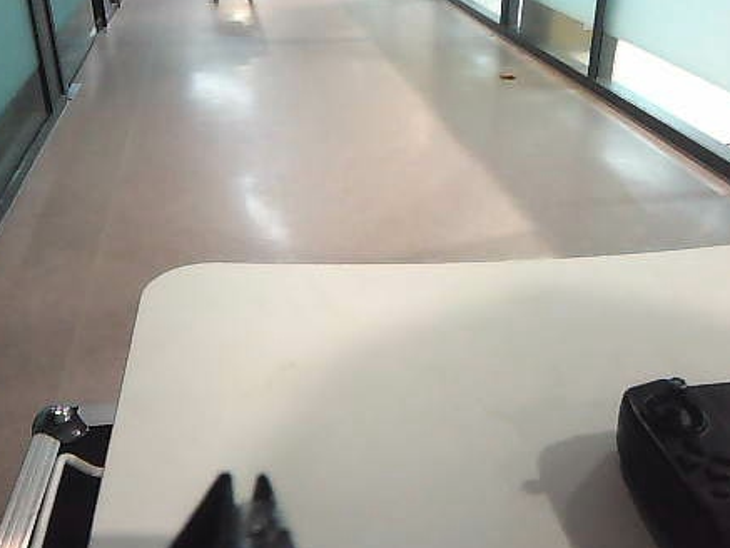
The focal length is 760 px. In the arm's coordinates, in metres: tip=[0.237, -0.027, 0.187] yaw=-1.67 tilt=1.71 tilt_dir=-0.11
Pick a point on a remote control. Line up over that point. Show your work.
Remote control: at (725, 465)
Spot straight below the gripper: below the image
Error right in the image ≈ 0.188 m
Error up in the image ≈ 0.216 m
Image right, in the arm's axes = (cos(yaw), sin(yaw)) = (cos(-1.67), sin(-1.67)) = (-0.099, -0.995)
Image up, in the arm's axes = (-sin(yaw), cos(yaw)) = (0.995, -0.099)
Move = error right * image right + error up * image up = 0.188 * (-0.099, -0.995) + 0.216 * (0.995, -0.099) = (0.196, -0.208) m
Goal = tip + move = (0.237, -0.027) + (0.196, -0.208) = (0.433, -0.235) m
Distance to move = sqrt(0.196^2 + (-0.208)^2) = 0.286 m
Lined up already (within 0.02 m)? 0.286 >= 0.02, so no
